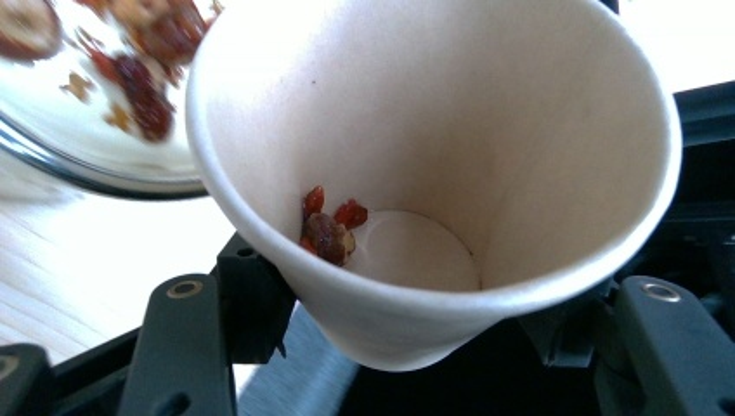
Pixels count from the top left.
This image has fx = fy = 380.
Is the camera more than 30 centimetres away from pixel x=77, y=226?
no
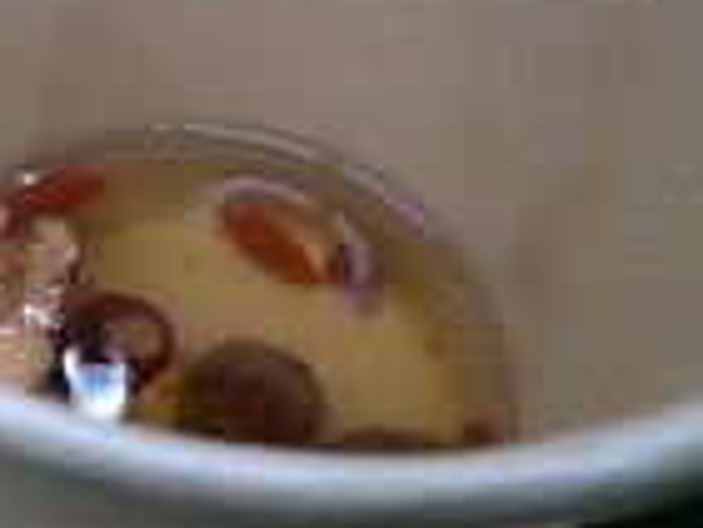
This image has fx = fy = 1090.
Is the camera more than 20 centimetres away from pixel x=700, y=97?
no
